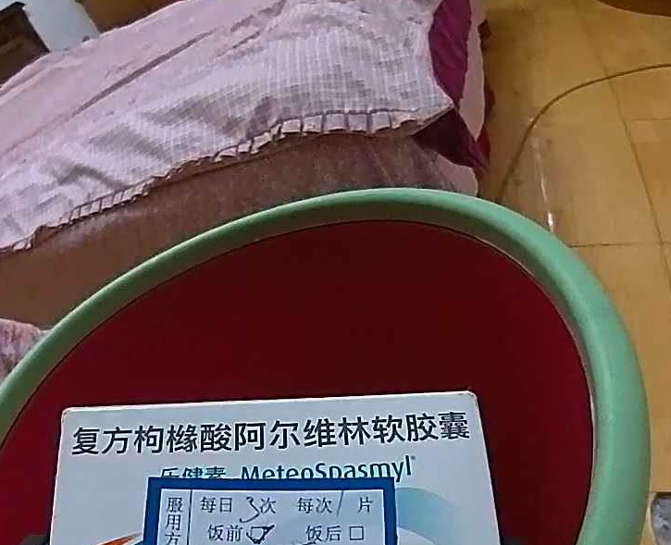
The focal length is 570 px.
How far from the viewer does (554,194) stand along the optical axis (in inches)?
46.00

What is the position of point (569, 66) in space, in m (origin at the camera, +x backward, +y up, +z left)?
(-1.613, 0.670, -0.731)

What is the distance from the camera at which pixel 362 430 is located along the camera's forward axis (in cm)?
10.8

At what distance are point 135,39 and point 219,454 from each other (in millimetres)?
1996

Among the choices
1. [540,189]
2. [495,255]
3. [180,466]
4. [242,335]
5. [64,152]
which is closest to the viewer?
[180,466]

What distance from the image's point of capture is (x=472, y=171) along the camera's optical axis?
71.7 cm

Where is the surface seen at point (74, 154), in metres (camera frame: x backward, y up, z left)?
(-0.855, 0.208, 0.415)

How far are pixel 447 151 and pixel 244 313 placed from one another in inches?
18.51

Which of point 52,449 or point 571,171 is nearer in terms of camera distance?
point 52,449

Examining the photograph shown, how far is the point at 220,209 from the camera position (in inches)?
27.73

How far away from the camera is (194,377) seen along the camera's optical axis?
0.890ft

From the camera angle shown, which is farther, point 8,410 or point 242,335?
point 242,335

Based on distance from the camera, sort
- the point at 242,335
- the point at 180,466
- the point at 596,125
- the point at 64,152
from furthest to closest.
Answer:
the point at 596,125 > the point at 64,152 > the point at 242,335 > the point at 180,466

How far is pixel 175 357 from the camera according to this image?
0.872 ft

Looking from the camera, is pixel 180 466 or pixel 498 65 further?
pixel 498 65

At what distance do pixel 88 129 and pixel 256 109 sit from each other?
448 millimetres

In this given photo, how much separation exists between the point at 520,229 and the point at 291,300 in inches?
4.80

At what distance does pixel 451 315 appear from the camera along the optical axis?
231 millimetres

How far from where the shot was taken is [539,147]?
1.32m

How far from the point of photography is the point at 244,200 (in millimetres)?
689

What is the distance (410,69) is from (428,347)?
46.4 centimetres

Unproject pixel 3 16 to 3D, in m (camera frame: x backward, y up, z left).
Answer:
(-2.471, 1.468, 1.681)

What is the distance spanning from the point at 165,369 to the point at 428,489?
19.2 centimetres
